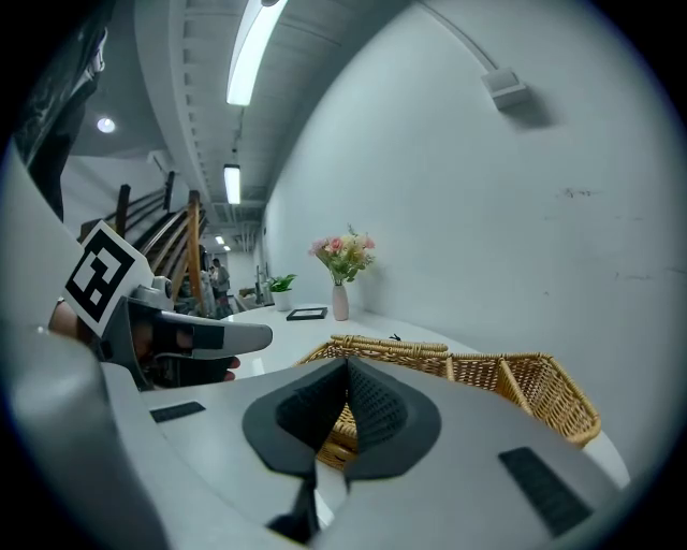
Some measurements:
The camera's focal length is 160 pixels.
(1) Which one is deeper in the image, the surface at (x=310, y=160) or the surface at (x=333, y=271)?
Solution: The surface at (x=310, y=160).
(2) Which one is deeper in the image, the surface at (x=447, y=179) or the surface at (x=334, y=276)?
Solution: The surface at (x=334, y=276).
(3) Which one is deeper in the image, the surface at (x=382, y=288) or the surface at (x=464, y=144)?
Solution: The surface at (x=382, y=288).
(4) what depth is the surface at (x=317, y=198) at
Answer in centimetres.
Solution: 97.7 cm.
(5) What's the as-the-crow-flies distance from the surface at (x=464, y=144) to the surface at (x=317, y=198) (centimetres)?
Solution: 86.5 cm.
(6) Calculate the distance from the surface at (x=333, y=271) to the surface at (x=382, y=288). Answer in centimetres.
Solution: 19.2 cm.
